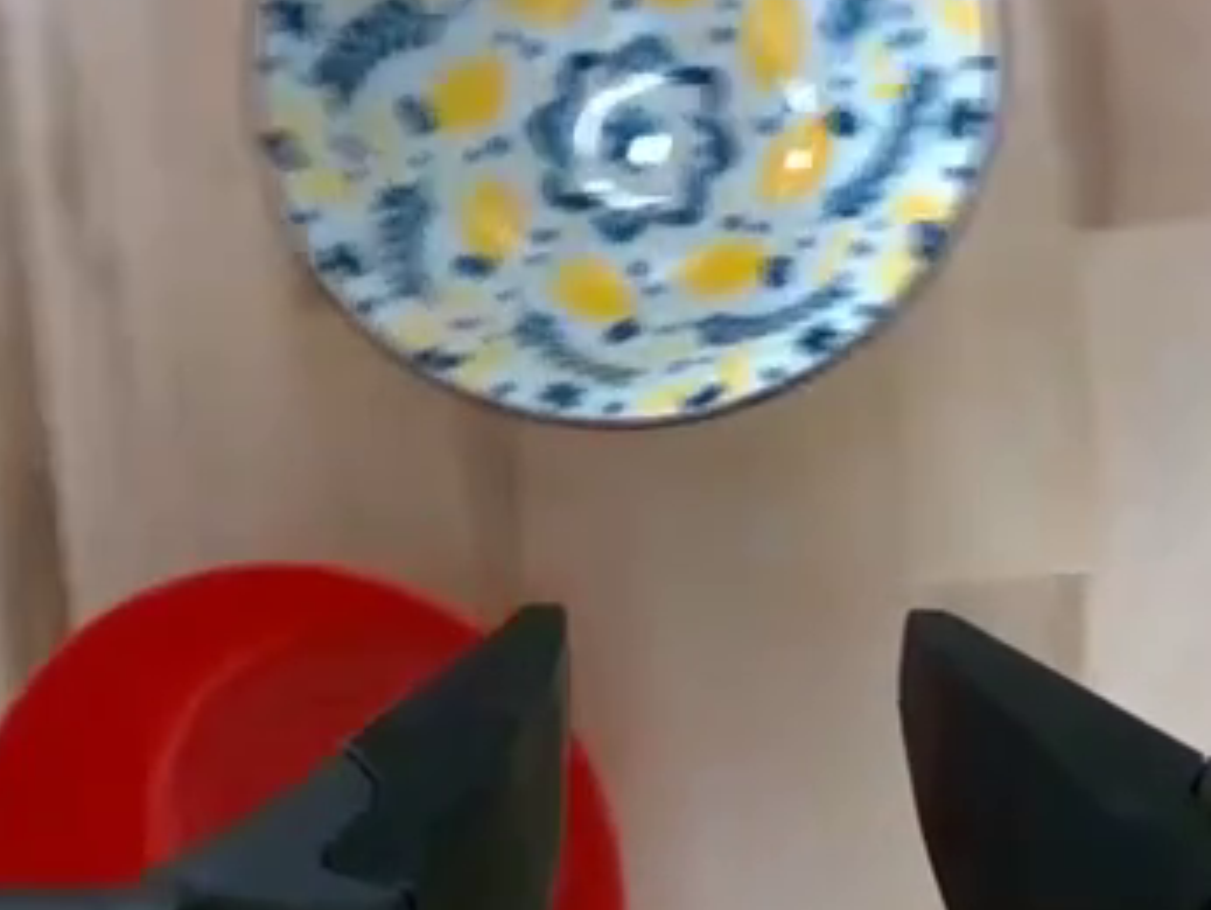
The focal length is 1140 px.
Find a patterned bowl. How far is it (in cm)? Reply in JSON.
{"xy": [631, 75], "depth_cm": 23.1}
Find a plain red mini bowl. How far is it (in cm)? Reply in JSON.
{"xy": [211, 687], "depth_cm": 24.5}
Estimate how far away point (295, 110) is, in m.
0.193
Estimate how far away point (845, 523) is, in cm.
24.8
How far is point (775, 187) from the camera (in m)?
0.230
